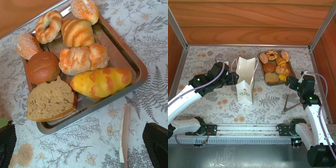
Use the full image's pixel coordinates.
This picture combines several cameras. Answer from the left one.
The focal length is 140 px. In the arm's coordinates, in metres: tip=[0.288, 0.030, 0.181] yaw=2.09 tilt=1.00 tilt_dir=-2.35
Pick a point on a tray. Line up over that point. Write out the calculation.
Tray: at (139, 70)
Spot straight below the gripper: (116, 144)
Error right in the image ≈ 0.064 m
Error up in the image ≈ 0.129 m
Image right, in the arm's axes = (cos(yaw), sin(yaw)) = (cos(2.09), sin(2.09)) = (-0.496, 0.868)
Image up, in the arm's axes = (-sin(yaw), cos(yaw)) = (-0.868, -0.496)
Move = error right × image right + error up × image up = 0.064 × (-0.496, 0.868) + 0.129 × (-0.868, -0.496) = (-0.144, -0.008) m
Target = tip + move = (0.288, 0.030) + (-0.144, -0.008) = (0.144, 0.022) m
Length of the move = √((-0.144)² + (-0.008)²) = 0.144 m
Already lined up (within 0.02 m)? 0.144 ≥ 0.02, so no
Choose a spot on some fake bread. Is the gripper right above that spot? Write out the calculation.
Fake bread: at (83, 58)
Spot straight below the gripper: (116, 144)
Error right in the image ≈ -0.037 m
Error up in the image ≈ 0.158 m
Image right, in the arm's axes = (cos(yaw), sin(yaw)) = (cos(2.09), sin(2.09)) = (-0.496, 0.868)
Image up, in the arm's axes = (-sin(yaw), cos(yaw)) = (-0.868, -0.496)
Move = error right × image right + error up × image up = -0.037 × (-0.496, 0.868) + 0.158 × (-0.868, -0.496) = (-0.119, -0.110) m
Target = tip + move = (0.288, 0.030) + (-0.119, -0.110) = (0.169, -0.080) m
Length of the move = √((-0.119)² + (-0.110)²) = 0.162 m
Lined up (within 0.02 m)? 0.162 ≥ 0.02, so no
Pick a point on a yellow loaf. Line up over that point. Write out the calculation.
Yellow loaf: at (103, 82)
Spot straight below the gripper: (116, 144)
Error right in the image ≈ -0.005 m
Error up in the image ≈ 0.103 m
Image right, in the arm's axes = (cos(yaw), sin(yaw)) = (cos(2.09), sin(2.09)) = (-0.496, 0.868)
Image up, in the arm's axes = (-sin(yaw), cos(yaw)) = (-0.868, -0.496)
Move = error right × image right + error up × image up = -0.005 × (-0.496, 0.868) + 0.103 × (-0.868, -0.496) = (-0.087, -0.055) m
Target = tip + move = (0.288, 0.030) + (-0.087, -0.055) = (0.201, -0.025) m
Length of the move = √((-0.087)² + (-0.055)²) = 0.103 m
Already lined up (within 0.02 m)? 0.103 ≥ 0.02, so no
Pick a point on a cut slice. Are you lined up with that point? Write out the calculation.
Cut slice: at (51, 101)
Spot straight below the gripper: (116, 144)
Error right in the image ≈ -0.121 m
Error up in the image ≈ 0.086 m
Image right, in the arm's axes = (cos(yaw), sin(yaw)) = (cos(2.09), sin(2.09)) = (-0.496, 0.868)
Image up, in the arm's axes = (-sin(yaw), cos(yaw)) = (-0.868, -0.496)
Move = error right × image right + error up × image up = -0.121 × (-0.496, 0.868) + 0.086 × (-0.868, -0.496) = (-0.015, -0.148) m
Target = tip + move = (0.288, 0.030) + (-0.015, -0.148) = (0.273, -0.118) m
Length of the move = √((-0.015)² + (-0.148)²) = 0.149 m
Lined up (within 0.02 m)? 0.149 ≥ 0.02, so no
